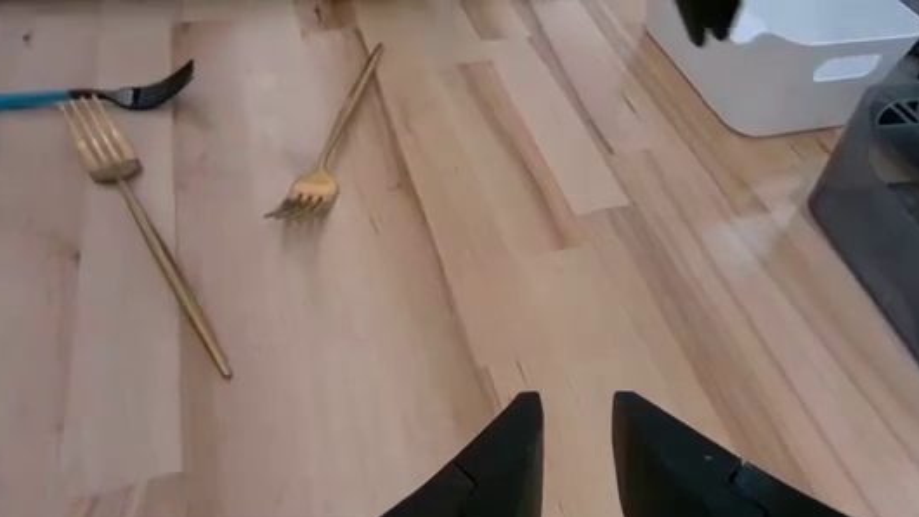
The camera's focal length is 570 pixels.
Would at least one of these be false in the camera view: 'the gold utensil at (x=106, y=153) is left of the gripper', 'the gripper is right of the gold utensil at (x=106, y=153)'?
no
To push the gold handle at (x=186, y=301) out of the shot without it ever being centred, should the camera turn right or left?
right
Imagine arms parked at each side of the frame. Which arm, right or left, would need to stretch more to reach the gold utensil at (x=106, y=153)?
right
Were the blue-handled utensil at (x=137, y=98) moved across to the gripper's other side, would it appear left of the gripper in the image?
no
